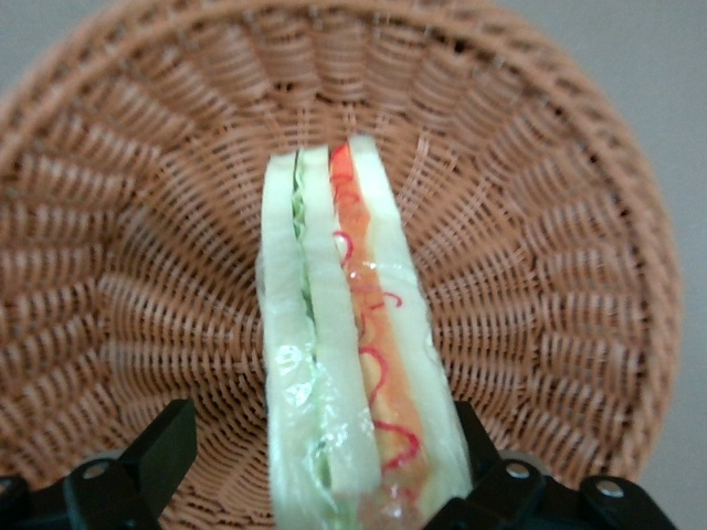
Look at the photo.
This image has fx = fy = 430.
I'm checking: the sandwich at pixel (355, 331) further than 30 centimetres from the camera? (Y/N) N
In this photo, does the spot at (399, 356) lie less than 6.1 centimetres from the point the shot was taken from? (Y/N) N
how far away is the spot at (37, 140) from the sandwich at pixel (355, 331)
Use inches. 5.2 inches
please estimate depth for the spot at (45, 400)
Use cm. 18.7 centimetres
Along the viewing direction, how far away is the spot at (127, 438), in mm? 212 millimetres
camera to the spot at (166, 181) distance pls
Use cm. 19.5 centimetres
